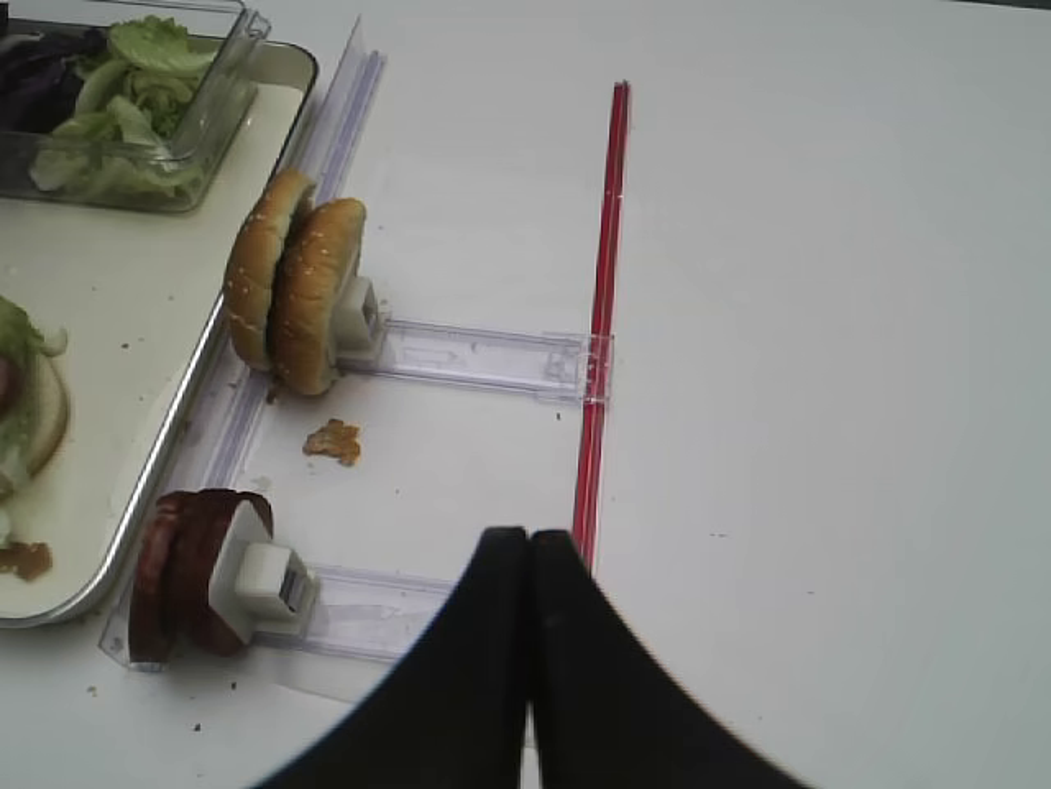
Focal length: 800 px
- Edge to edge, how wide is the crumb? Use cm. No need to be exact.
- About 2cm, judging by the image.
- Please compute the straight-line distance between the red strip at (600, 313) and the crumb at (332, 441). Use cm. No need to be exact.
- It's about 12cm.
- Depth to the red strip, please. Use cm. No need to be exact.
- It's roughly 34cm from the lens.
